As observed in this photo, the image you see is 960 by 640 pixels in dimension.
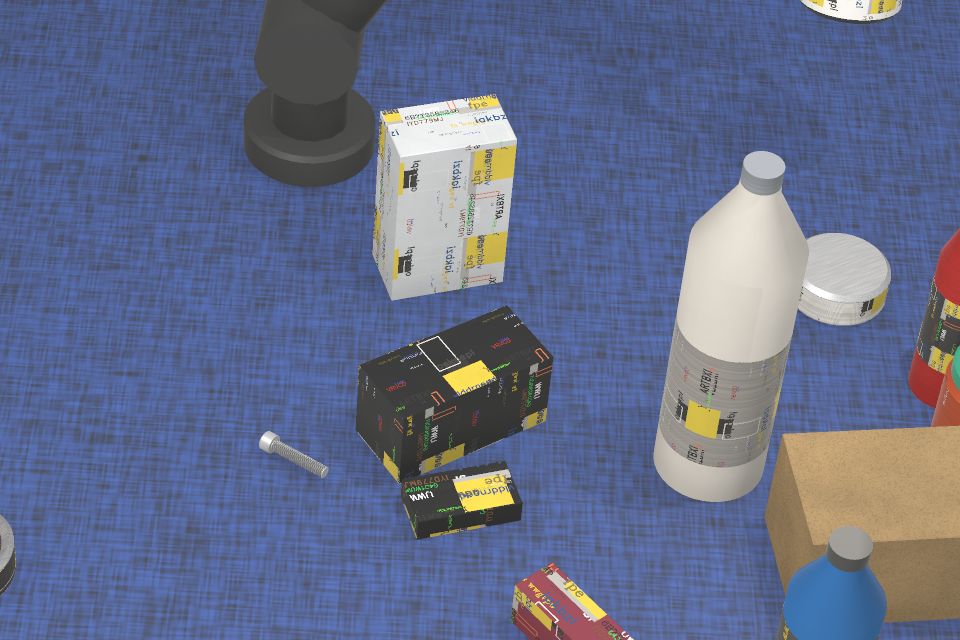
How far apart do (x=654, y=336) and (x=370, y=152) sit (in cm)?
31.3

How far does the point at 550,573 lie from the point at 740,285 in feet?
0.835

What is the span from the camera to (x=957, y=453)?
2.003 m

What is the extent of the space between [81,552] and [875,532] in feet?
1.938

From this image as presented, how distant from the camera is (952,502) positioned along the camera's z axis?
196.7cm

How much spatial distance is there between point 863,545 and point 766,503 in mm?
284

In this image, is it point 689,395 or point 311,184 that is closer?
point 689,395

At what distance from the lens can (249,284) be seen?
87.39 inches

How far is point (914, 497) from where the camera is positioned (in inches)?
77.46

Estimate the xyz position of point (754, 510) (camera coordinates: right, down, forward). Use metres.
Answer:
(0.214, 0.148, 2.078)

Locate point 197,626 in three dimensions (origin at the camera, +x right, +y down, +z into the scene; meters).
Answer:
(-0.208, 0.225, 1.959)

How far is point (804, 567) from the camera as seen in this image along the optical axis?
184.8 cm

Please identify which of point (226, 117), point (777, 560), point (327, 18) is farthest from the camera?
point (226, 117)

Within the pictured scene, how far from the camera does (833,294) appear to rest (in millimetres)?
2208

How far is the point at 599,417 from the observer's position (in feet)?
7.014

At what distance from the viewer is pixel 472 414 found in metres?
2.067

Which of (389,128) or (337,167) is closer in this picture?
(389,128)
